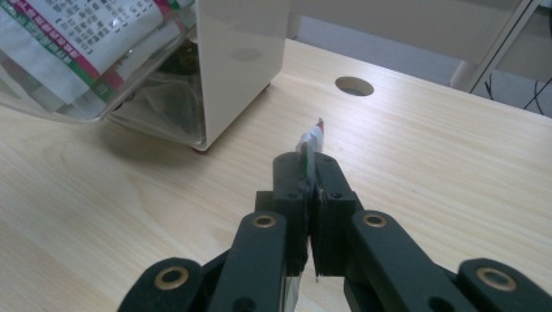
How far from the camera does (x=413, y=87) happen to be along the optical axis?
0.37m

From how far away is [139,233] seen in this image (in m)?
0.18

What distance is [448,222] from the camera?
215 millimetres

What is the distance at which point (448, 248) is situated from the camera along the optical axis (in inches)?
7.83

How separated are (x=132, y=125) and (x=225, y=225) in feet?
0.36

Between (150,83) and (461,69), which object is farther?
(461,69)

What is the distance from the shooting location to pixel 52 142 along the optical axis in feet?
0.76

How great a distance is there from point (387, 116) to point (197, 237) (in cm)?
23.8

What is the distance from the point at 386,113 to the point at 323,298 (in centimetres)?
22.2

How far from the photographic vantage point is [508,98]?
1.67m

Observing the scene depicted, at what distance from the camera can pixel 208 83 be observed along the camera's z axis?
186mm

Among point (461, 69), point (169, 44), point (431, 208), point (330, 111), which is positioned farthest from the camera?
point (461, 69)

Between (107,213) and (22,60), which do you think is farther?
(107,213)

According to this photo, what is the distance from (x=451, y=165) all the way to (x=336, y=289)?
17.4cm

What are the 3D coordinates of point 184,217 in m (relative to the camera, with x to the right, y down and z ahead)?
(-0.062, 0.042, 0.195)

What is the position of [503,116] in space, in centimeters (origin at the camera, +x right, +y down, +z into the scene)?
(27.9, -5.0, 34.2)

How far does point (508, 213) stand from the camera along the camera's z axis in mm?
229
